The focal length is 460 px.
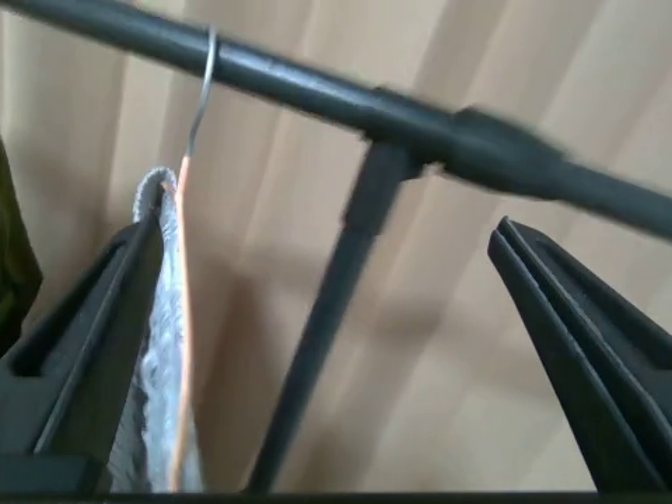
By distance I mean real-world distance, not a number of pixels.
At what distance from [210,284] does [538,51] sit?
0.368 m

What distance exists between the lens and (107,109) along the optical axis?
0.405 m

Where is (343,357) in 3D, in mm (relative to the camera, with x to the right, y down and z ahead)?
(8, 119, 516)

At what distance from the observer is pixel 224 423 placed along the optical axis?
0.599m

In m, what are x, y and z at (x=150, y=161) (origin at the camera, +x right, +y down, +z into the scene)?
(-0.178, -0.087, 0.426)

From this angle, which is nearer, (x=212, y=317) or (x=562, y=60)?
(x=562, y=60)

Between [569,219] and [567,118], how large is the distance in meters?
0.097

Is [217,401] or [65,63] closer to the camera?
[65,63]

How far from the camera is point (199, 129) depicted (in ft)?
1.339

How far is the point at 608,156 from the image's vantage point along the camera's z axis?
1.292 ft

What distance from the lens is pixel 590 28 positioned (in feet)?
1.133

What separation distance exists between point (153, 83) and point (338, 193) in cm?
19.2

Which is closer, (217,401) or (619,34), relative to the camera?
(619,34)

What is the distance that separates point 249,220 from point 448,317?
22.6 cm

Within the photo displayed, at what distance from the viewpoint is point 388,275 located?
0.461 m

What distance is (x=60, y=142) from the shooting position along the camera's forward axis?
42.1 cm

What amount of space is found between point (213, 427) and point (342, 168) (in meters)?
0.402

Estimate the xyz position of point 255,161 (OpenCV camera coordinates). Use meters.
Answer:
(-0.075, -0.084, 0.423)

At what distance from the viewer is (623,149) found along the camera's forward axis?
389 millimetres

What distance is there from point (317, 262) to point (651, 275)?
0.312m

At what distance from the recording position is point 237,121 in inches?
15.96
